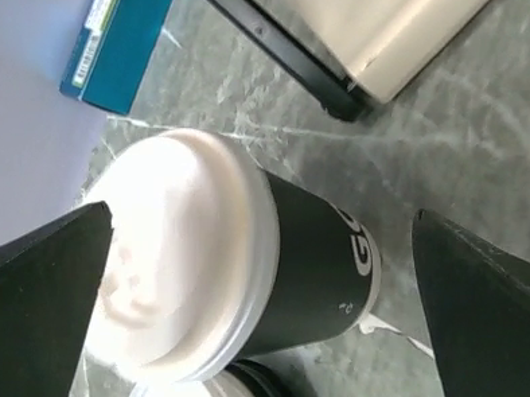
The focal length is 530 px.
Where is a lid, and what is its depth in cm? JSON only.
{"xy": [191, 265], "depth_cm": 16.3}
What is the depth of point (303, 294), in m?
0.188
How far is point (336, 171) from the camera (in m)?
0.280
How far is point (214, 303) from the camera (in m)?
0.158
